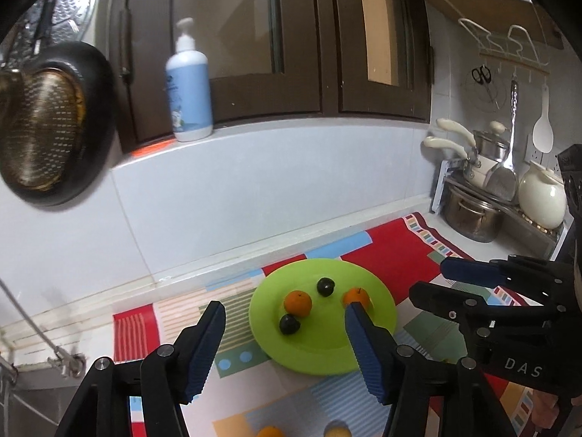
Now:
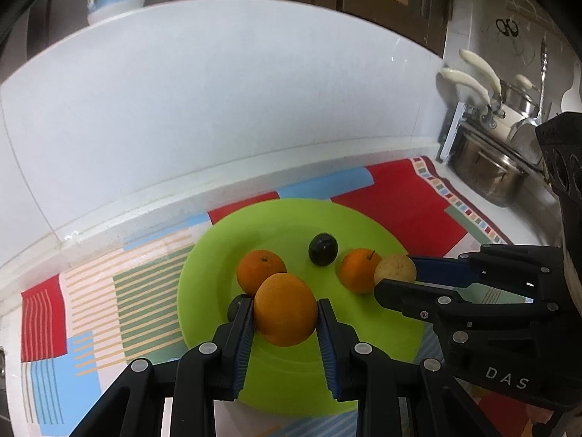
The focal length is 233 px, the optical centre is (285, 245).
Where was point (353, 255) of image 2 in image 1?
[350, 291]
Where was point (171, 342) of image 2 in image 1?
[243, 344]
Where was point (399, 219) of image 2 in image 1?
[389, 267]
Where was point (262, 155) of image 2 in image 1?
[294, 230]
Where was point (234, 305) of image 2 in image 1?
[283, 320]
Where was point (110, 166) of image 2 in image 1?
[199, 237]
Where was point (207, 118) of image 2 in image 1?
[260, 210]
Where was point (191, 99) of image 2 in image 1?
[251, 199]
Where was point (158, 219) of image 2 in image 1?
[229, 272]
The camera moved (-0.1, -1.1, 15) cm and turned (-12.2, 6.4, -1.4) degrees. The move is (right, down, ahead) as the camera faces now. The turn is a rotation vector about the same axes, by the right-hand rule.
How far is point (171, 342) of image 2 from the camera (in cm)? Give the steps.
In image 1: (243, 344)
Lens distortion: too large to triangulate
Depth by eye ≈ 16.5 cm
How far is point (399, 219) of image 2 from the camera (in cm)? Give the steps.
In image 1: (389, 267)
Lens distortion: too large to triangulate
Depth by eye ≈ 28.2 cm
